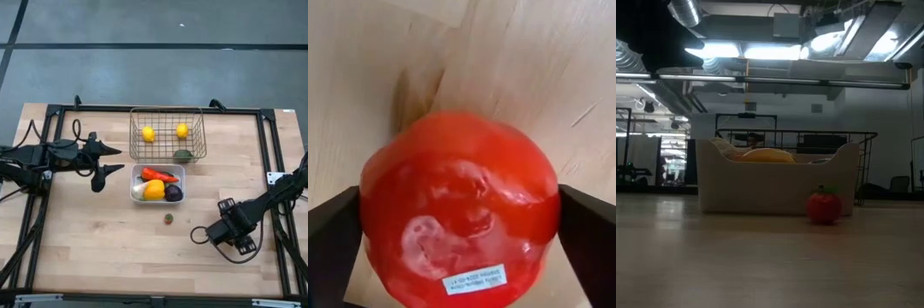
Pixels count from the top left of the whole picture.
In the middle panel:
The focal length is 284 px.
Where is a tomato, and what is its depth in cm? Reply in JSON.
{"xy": [458, 222], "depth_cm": 8.4}
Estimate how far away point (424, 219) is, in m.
0.085
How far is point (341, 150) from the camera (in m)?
0.145
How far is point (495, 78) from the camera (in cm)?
12.1
